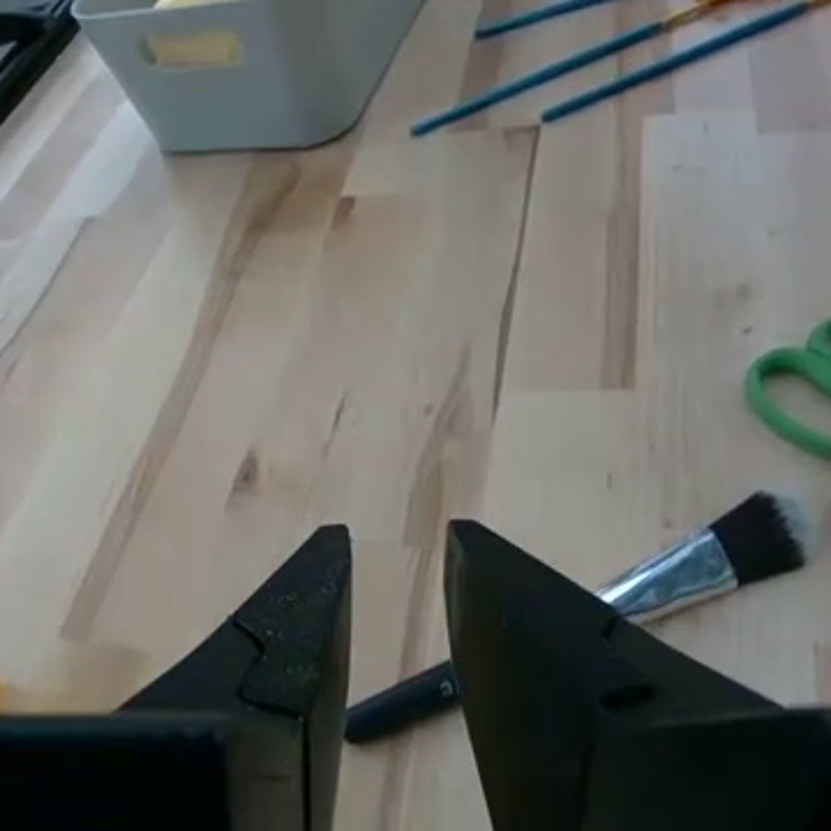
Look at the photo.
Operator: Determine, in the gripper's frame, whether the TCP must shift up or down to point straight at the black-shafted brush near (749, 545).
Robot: down
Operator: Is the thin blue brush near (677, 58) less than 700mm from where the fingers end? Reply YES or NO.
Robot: YES
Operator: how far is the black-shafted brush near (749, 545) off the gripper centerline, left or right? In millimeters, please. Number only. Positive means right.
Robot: 103
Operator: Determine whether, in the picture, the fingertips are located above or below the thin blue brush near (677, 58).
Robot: below
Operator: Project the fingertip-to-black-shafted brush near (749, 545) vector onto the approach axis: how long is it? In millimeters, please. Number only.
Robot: 81
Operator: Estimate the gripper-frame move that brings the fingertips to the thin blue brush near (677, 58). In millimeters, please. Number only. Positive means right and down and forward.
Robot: (151, -97, 286)
